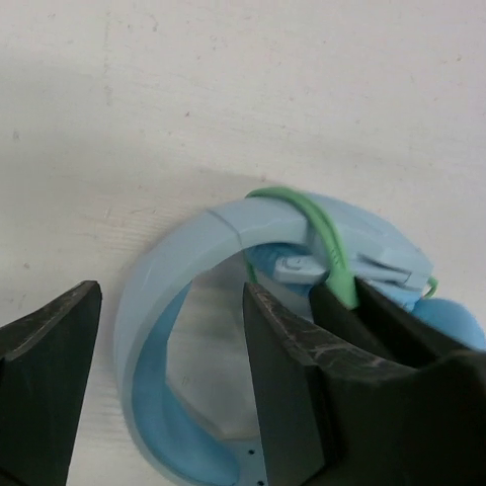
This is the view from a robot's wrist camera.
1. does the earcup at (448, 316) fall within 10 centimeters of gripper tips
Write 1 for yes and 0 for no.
0
